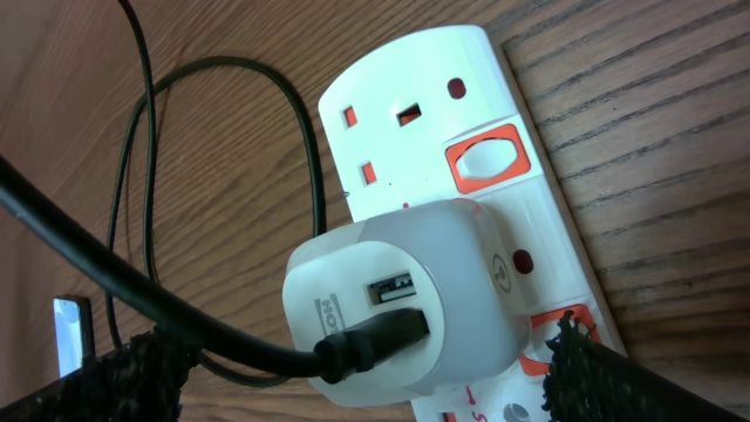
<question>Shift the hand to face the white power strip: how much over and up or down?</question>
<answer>Right by 0.8 inches; up by 1.6 inches.</answer>
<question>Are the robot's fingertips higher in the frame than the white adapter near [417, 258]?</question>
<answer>Nope.</answer>
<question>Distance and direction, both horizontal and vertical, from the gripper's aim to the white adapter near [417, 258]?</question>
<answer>Right by 0.4 inches; up by 1.0 inches.</answer>
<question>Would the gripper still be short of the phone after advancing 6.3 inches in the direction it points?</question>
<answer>Yep.</answer>
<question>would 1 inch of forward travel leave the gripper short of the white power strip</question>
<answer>Yep.</answer>
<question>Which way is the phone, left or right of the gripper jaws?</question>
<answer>Left.</answer>
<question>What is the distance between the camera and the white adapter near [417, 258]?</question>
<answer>3.4 inches.</answer>
